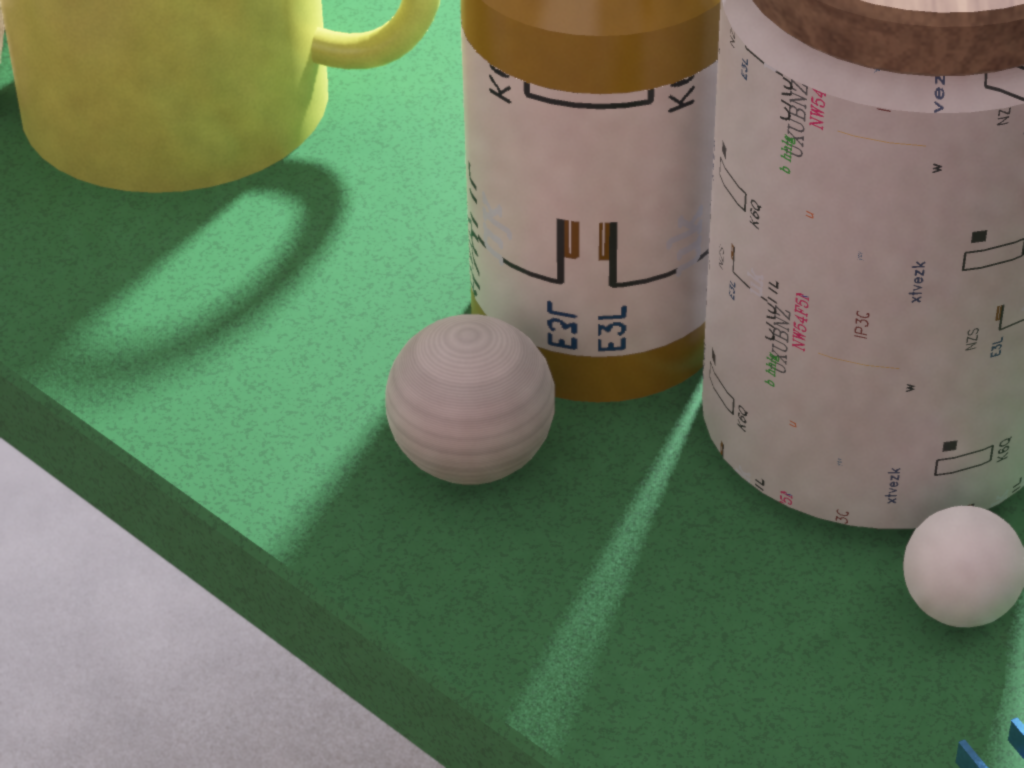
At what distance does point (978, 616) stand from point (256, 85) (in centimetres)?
24.8

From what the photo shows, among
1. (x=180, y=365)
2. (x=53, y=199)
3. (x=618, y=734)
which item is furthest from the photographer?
(x=53, y=199)

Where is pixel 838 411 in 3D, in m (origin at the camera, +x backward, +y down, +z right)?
(-0.546, 0.006, 0.072)

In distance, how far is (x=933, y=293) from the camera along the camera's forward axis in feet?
1.704

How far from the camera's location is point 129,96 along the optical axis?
0.654m

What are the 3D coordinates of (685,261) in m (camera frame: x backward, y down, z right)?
(-0.587, -0.029, 0.041)

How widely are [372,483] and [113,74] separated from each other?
141 mm

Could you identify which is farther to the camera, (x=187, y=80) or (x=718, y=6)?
(x=187, y=80)

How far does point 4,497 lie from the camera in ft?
6.165

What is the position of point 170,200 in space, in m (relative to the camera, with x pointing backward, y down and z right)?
(-0.672, -0.050, -0.093)

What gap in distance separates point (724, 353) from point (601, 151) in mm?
54

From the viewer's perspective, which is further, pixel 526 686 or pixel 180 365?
pixel 180 365

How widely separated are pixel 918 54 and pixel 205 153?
0.246m

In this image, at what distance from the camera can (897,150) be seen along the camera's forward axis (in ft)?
1.626

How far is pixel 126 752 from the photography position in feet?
5.548

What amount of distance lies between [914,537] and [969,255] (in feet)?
0.224

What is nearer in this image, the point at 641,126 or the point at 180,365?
the point at 641,126

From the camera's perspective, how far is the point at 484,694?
539mm

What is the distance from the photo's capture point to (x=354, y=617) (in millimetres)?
557

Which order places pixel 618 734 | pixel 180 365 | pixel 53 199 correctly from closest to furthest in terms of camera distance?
pixel 618 734, pixel 180 365, pixel 53 199

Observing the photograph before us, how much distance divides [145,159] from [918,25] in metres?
0.258

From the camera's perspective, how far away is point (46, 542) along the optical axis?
1.843 metres

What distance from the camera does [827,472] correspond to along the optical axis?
55.9cm
